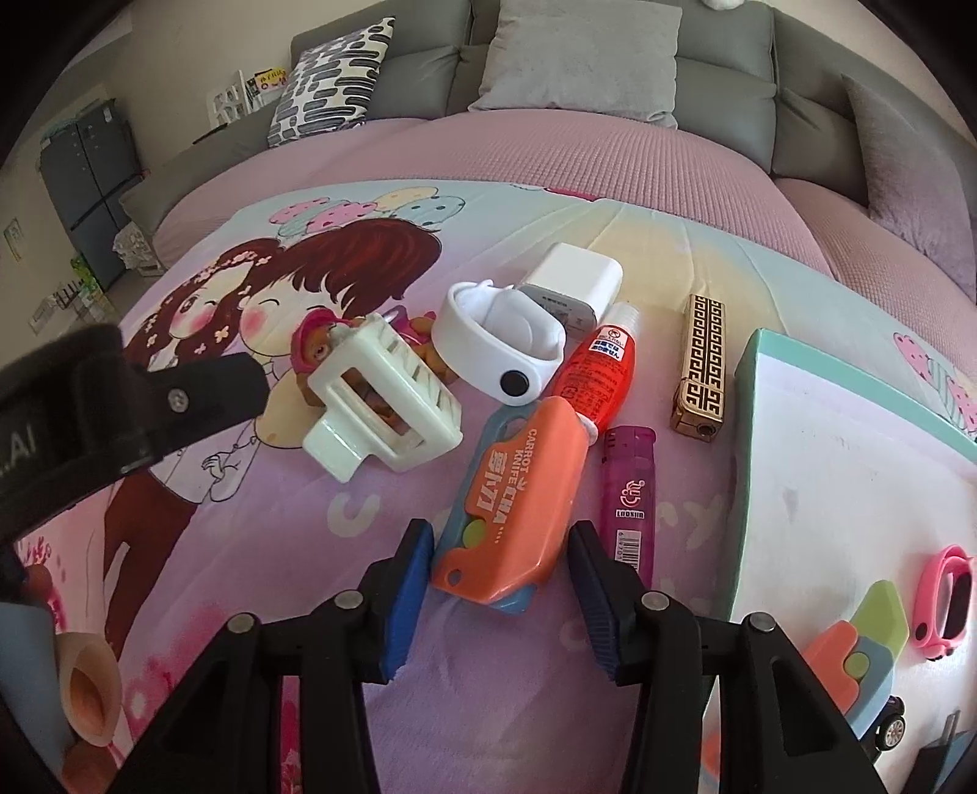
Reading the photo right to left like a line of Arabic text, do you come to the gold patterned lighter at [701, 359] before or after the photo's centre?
before
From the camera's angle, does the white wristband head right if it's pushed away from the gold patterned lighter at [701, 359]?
no
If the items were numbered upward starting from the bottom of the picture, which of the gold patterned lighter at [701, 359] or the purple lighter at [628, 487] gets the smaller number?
the purple lighter
